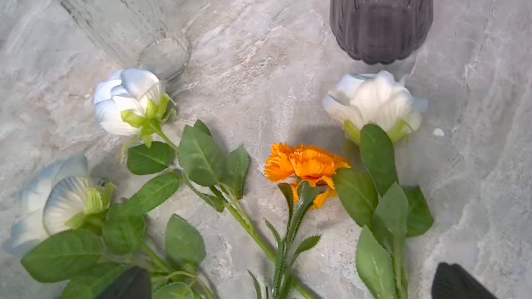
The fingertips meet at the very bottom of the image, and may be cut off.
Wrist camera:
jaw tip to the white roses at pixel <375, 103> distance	7 inches
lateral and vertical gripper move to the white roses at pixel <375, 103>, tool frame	3 inches right, 1 inch down
